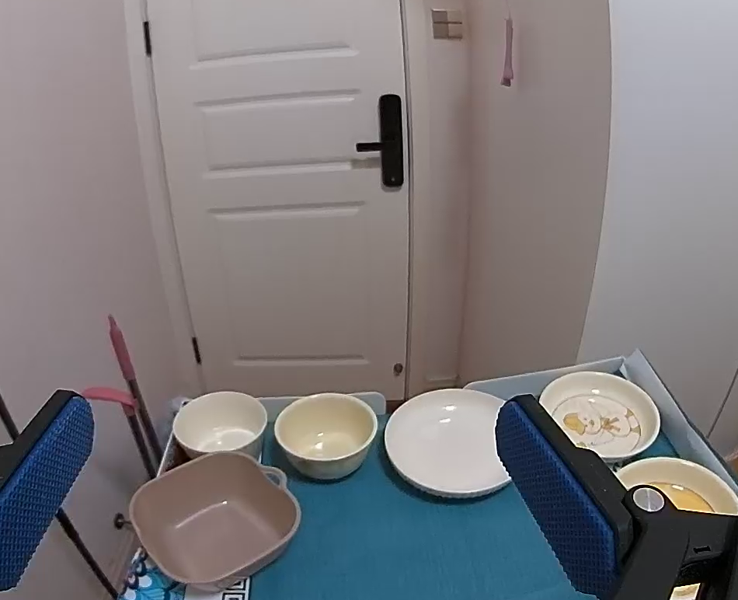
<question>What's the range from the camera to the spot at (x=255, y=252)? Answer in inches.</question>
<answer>Estimated at 62.2 inches.</answer>
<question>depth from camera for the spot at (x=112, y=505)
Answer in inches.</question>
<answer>Around 43.4 inches.</answer>
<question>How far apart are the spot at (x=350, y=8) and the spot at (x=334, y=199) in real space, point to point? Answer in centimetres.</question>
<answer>Approximately 63.2 centimetres.</answer>
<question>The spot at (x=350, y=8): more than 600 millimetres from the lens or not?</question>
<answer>yes</answer>
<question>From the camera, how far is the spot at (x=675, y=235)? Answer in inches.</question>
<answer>That's 28.9 inches.</answer>
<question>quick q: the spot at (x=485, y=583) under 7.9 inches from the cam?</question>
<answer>no</answer>
